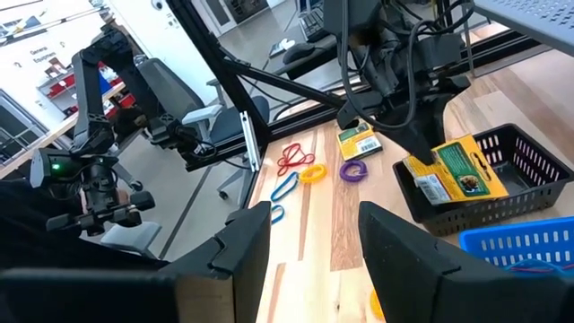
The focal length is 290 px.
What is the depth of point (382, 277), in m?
0.08
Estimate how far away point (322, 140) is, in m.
0.66
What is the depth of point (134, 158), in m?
3.69
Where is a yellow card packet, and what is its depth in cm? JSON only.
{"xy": [459, 179], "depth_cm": 31.6}
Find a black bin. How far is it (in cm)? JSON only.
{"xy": [534, 175], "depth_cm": 33.6}
